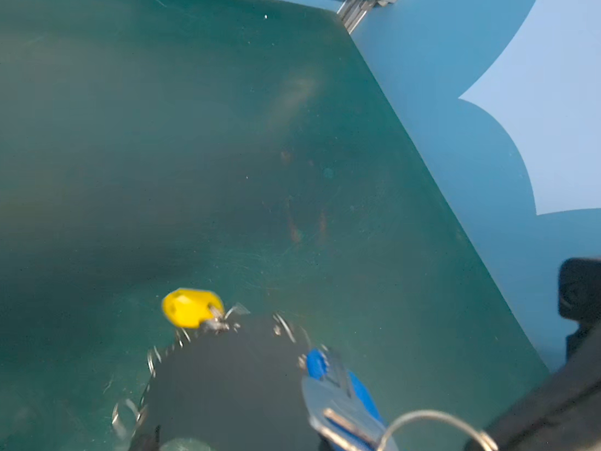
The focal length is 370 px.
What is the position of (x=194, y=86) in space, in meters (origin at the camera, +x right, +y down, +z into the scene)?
(-0.132, -0.155, 0.434)

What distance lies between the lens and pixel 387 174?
0.589 meters

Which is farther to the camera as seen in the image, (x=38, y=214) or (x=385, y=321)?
(x=385, y=321)

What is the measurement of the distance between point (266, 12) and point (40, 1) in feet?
1.098

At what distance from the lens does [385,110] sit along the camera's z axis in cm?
67.1

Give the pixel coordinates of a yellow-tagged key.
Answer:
(189, 308)

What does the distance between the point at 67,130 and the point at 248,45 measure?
30.2 cm

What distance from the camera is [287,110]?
0.516 m

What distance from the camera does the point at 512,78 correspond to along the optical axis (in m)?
0.622

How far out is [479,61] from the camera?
0.645 meters

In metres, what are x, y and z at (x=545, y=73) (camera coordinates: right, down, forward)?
(0.335, -0.198, 0.597)

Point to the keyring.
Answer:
(232,385)

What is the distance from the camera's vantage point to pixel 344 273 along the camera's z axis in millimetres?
446

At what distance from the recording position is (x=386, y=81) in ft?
2.388

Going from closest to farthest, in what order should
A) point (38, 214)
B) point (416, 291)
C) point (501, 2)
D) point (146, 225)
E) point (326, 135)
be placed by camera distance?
point (38, 214) → point (146, 225) → point (416, 291) → point (326, 135) → point (501, 2)

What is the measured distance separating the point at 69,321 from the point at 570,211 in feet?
2.170

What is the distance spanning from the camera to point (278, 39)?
581mm

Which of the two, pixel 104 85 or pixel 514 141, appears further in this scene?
pixel 514 141

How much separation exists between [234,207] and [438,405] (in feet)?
1.015
